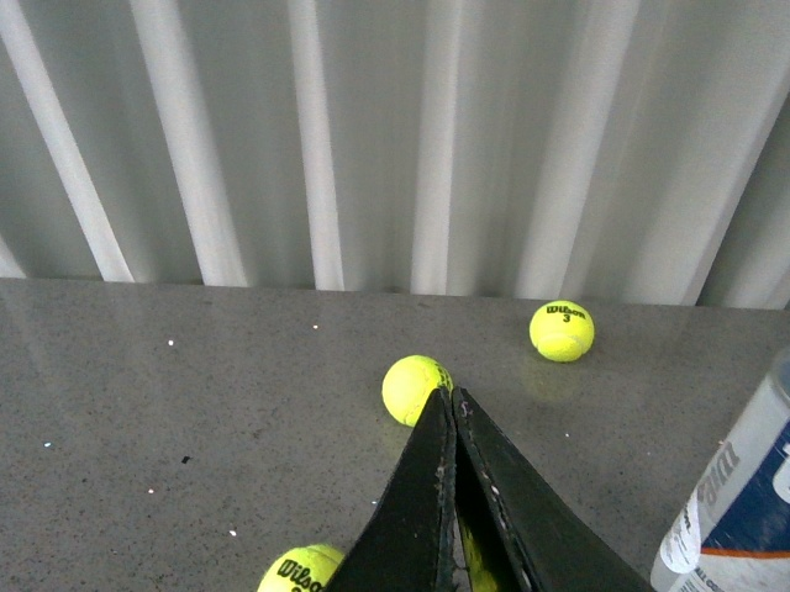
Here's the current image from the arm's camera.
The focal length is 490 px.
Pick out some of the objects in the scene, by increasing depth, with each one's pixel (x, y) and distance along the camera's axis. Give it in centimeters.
1. white and blue can: [732, 534]; 26.8 cm
2. yellow tennis ball: [309, 569]; 29.6 cm
3. yellow tennis ball: [407, 385]; 44.3 cm
4. yellow tennis ball: [561, 331]; 52.4 cm
5. gray curtain: [616, 151]; 54.7 cm

